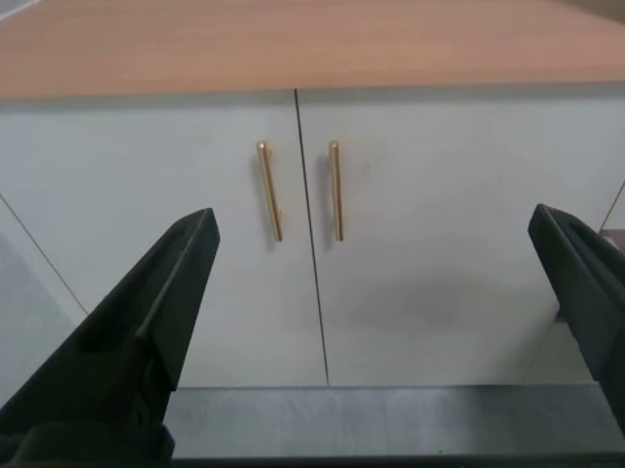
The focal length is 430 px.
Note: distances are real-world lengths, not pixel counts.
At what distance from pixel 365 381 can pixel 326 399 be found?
0.452ft

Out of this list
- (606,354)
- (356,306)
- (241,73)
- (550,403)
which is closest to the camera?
(606,354)

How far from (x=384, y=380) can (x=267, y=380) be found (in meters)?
0.233

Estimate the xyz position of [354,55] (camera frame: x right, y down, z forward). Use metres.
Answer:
(0.043, -0.180, 0.424)

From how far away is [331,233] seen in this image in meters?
0.563

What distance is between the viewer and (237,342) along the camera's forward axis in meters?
0.753

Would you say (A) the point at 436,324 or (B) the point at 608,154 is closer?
(B) the point at 608,154

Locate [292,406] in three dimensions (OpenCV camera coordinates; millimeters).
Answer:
(-44, 379, 933)

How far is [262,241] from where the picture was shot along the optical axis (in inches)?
22.69

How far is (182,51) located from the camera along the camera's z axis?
1.501 feet

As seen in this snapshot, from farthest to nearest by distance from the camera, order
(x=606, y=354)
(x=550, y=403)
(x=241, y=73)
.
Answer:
(x=550, y=403)
(x=241, y=73)
(x=606, y=354)

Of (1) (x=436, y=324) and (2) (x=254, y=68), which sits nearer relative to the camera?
(2) (x=254, y=68)

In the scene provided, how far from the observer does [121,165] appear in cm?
49.9

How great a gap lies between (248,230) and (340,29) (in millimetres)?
268

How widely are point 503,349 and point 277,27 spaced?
64.8 cm

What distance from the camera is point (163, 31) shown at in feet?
1.633

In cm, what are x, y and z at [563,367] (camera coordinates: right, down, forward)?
(48.9, 26.0, 78.6)

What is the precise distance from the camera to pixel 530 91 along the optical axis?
1.343ft

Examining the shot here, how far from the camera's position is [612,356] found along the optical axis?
84mm

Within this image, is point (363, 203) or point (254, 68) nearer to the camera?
point (254, 68)

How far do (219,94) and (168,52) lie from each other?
0.083 meters

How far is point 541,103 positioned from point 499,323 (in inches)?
15.97

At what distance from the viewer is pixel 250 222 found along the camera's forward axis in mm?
554
